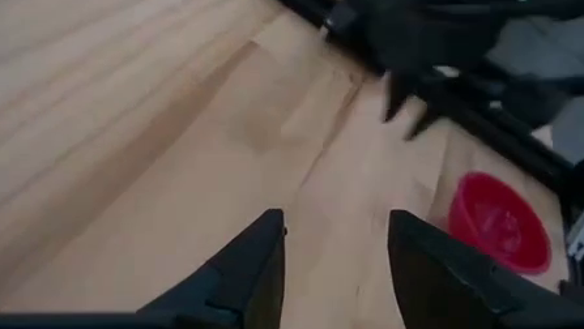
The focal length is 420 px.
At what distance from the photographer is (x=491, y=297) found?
62mm

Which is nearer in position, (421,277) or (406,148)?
(421,277)

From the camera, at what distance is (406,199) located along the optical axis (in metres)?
0.453

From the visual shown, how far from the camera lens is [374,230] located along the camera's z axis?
40.4 centimetres

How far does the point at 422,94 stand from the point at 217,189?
362 millimetres

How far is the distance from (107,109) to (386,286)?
0.283 metres

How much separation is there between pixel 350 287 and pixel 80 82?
28.7 cm

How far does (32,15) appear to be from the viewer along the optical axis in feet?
1.266

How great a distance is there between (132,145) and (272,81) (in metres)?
0.184

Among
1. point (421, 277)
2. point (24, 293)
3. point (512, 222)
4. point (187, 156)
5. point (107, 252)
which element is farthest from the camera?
point (512, 222)

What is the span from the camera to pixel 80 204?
0.986ft

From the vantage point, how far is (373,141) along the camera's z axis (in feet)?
1.594

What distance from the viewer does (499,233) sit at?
0.438 meters

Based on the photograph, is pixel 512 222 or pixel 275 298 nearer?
pixel 275 298

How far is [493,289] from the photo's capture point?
0.064 meters

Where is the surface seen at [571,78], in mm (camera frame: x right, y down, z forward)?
(350, -107, 513)

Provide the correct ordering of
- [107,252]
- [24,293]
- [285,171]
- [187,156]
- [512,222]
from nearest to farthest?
1. [24,293]
2. [107,252]
3. [187,156]
4. [285,171]
5. [512,222]

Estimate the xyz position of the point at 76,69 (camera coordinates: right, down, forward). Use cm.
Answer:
(-18.7, -8.2, 37.0)

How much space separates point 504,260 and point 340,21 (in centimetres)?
36.0

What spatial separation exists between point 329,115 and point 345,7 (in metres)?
0.193

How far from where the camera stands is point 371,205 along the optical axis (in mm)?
422

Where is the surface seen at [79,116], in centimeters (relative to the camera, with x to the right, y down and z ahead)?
(-17.1, -3.8, 34.3)

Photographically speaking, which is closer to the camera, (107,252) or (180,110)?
(107,252)
